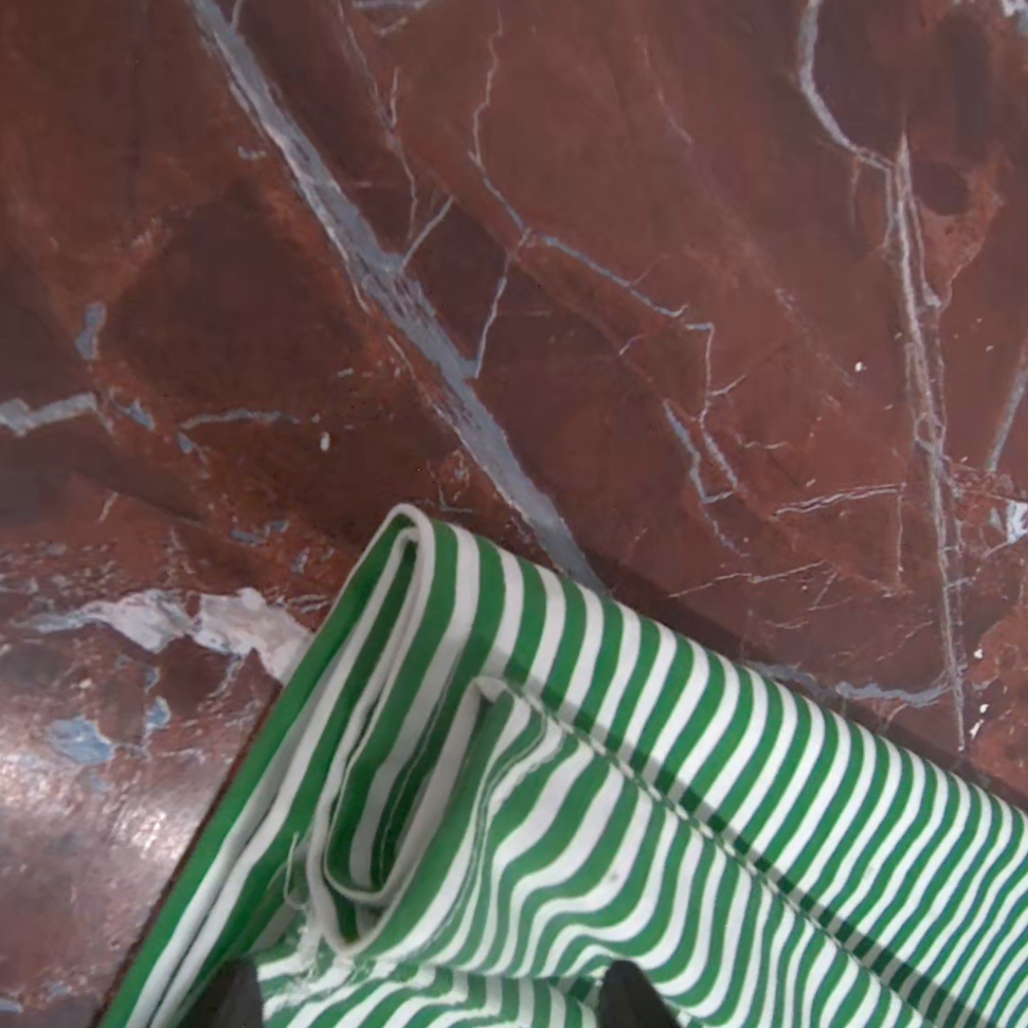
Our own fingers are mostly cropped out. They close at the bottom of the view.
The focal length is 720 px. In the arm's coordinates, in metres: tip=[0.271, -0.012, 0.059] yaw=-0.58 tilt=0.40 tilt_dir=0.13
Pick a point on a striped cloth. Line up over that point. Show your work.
Striped cloth: pixel (524, 797)
Spot straight below the gripper: (378, 874)
Gap right in the picture ≈ 0.026 m
Gap up in the picture ≈ 0.011 m
Picture right, in the arm's axes = (cos(yaw), sin(yaw)) = (cos(-0.58), sin(-0.58)) = (0.836, -0.548)
Picture up, in the arm's axes = (-sin(yaw), cos(yaw)) = (0.548, 0.836)
Move = gap right · picture right + gap up · picture up = 0.026 · (0.836, -0.548) + 0.011 · (0.548, 0.836) = (0.028, -0.005) m
Goal = tip + move = (0.271, -0.012) + (0.028, -0.005) = (0.299, -0.017) m
Length of the move = √(0.028² + (-0.005)²) = 0.028 m
Lined up already (within 0.02 m)? 0.028 ≥ 0.02, so no
